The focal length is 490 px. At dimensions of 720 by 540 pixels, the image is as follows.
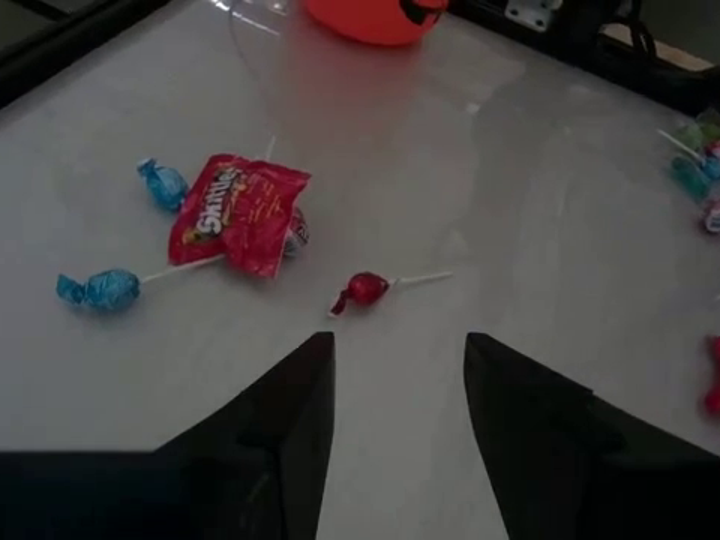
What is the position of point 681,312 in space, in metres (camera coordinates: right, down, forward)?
(0.234, 0.031, 0.348)

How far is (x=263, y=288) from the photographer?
280 mm

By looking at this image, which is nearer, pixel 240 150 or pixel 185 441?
pixel 185 441

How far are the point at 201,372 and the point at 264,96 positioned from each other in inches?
9.29

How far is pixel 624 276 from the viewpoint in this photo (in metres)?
0.356

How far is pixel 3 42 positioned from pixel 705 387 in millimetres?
2056

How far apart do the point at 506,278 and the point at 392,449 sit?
147 mm

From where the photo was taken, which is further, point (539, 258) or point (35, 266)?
point (539, 258)

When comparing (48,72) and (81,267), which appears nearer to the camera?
(81,267)

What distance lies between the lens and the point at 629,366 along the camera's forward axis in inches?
12.10

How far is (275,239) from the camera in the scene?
270 mm

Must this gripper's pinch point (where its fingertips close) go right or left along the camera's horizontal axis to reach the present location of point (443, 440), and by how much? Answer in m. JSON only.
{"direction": "right", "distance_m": 0.033}

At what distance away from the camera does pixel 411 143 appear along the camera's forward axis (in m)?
0.393

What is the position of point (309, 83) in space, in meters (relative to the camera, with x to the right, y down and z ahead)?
(-0.042, -0.157, 0.409)

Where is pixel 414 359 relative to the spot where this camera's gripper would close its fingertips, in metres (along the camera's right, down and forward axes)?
(0.020, 0.030, 0.166)

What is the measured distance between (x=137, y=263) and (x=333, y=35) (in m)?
0.310

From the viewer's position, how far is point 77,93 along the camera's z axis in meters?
0.338

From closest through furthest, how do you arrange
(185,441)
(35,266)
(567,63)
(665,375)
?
(185,441) < (35,266) < (665,375) < (567,63)

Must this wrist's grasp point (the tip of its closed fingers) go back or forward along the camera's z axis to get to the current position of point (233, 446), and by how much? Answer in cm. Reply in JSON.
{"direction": "back", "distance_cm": 5.1}

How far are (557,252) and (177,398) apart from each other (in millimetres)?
273

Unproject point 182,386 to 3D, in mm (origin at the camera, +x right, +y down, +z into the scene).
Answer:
(-87, 57, 236)

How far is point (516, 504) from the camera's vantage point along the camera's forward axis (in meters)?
0.080

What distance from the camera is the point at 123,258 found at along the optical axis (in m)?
0.270

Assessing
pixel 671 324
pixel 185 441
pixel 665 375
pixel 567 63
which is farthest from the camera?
pixel 567 63

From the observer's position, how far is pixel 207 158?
0.331 m

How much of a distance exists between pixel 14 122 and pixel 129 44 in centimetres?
11.9

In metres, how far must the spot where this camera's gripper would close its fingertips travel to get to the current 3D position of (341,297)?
0.169
